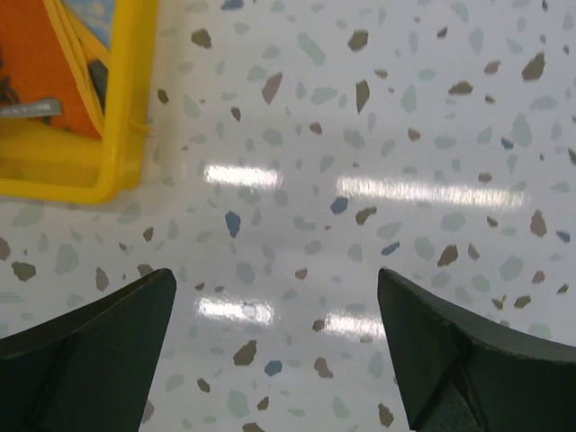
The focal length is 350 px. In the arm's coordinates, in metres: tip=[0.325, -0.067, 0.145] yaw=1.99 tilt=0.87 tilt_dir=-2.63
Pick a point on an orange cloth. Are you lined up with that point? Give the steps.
Orange cloth: pixel (45, 65)
Where the gripper would land if lowered straight down: (298, 252)
Offset right in the image ≈ -0.202 m
Offset up in the image ≈ 0.148 m
Image right, in the arm's axes = (cos(yaw), sin(yaw)) = (cos(1.99), sin(1.99)) = (-0.407, 0.913)
Image up, in the arm's axes = (-sin(yaw), cos(yaw)) = (-0.913, -0.407)
Move = offset right * image right + offset up * image up = -0.202 * (-0.407, 0.913) + 0.148 * (-0.913, -0.407) = (-0.053, -0.245) m
New position = tip + move = (0.325, -0.067) + (-0.053, -0.245) = (0.272, -0.312) m
Distance to move = sqrt((-0.053)^2 + (-0.245)^2) = 0.251 m
Lined up (within 0.02 m)? 0.251 >= 0.02, so no
